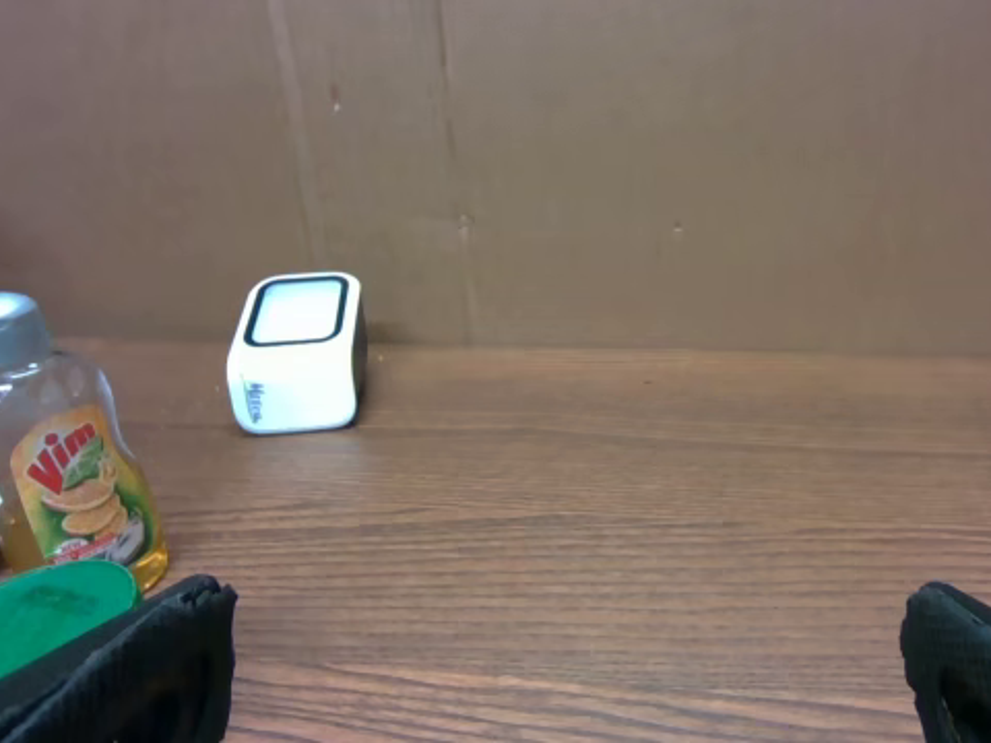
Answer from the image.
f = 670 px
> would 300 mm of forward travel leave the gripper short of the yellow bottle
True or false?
false
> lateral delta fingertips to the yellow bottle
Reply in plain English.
In the left-right direction, the yellow bottle is displaced from the claw by 245 mm to the left.
